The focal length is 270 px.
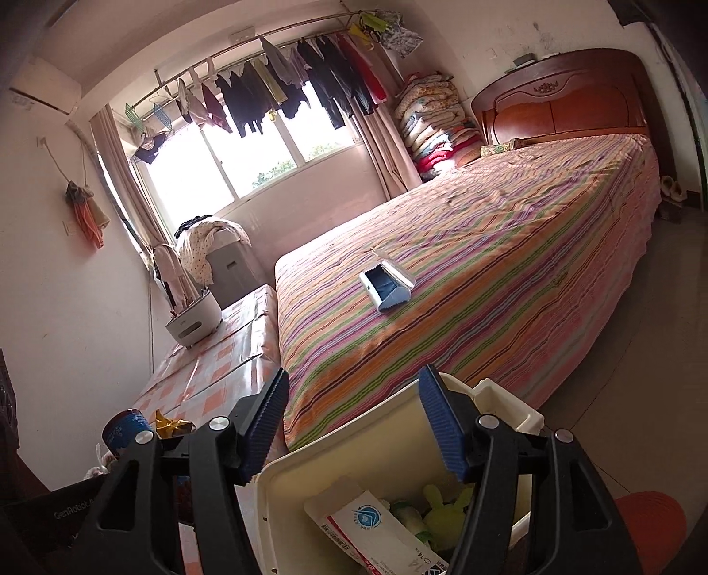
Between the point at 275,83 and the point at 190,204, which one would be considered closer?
the point at 275,83

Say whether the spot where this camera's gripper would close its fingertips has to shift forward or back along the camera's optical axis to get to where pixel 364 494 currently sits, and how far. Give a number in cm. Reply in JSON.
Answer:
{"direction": "forward", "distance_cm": 8.1}

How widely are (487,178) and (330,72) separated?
191.5cm

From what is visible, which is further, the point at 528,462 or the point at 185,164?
the point at 185,164

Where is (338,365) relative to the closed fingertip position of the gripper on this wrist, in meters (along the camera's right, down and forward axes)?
(-0.021, 0.046, 0.216)

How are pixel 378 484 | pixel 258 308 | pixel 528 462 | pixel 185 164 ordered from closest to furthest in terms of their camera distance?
pixel 528 462
pixel 378 484
pixel 258 308
pixel 185 164

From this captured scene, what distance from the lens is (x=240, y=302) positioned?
3.393ft

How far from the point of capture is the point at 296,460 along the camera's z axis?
223 mm

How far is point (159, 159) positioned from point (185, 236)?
1.171 meters

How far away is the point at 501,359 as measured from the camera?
38.3 centimetres

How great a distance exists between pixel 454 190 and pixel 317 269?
671mm

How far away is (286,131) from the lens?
2.436 meters

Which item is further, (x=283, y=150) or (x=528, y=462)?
(x=283, y=150)

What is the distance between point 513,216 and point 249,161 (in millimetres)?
2728

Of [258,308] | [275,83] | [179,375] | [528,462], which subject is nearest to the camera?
[528,462]

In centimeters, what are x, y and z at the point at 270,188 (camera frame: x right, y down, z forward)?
(-85.6, -115.6, 253.3)

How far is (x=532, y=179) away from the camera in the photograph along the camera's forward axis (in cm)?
65.8

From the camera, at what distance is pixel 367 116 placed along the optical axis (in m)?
2.348

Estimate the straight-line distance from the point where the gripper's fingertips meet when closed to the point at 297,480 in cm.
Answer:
17.8

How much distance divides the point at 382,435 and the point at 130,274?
1.683 meters

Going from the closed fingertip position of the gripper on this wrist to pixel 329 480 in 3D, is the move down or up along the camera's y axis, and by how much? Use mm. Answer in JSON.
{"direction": "down", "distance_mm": 146}

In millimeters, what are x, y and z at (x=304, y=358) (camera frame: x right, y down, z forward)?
(-76, 88, 405)

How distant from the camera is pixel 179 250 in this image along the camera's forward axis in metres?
1.880

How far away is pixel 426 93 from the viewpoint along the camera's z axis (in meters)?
1.911

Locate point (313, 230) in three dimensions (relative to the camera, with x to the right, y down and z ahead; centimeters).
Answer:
(-42.9, -74.1, 276.6)

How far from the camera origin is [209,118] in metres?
1.720

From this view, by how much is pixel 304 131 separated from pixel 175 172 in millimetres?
1460
